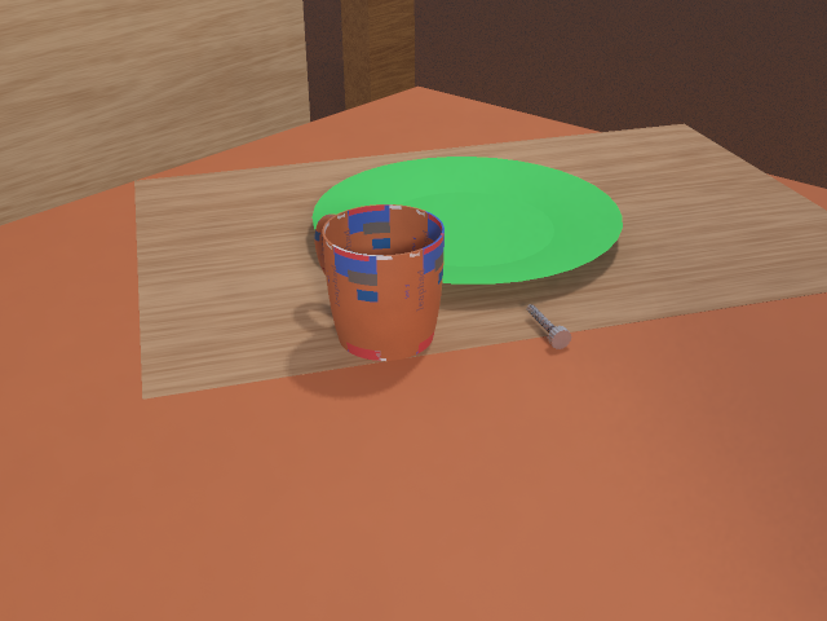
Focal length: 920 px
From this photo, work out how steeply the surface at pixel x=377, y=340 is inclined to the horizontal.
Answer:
81 deg
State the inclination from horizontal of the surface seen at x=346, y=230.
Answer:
89 deg
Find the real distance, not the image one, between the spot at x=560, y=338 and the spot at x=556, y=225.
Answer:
7.1 inches
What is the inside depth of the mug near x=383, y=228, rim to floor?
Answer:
2.7 inches
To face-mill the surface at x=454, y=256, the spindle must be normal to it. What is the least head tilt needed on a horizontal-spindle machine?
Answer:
90 deg
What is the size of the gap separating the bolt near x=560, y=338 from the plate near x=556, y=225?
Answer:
0.8 inches
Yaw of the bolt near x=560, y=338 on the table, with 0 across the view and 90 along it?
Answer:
69 deg
